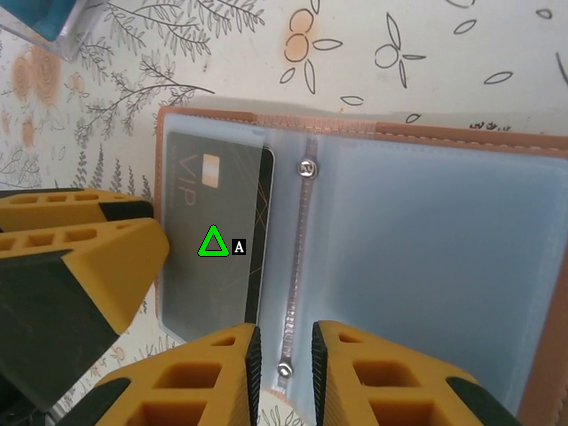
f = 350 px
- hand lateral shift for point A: 2.8 centimeters left
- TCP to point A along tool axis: 4.7 centimeters
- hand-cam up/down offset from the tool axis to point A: 0.3 centimeters up
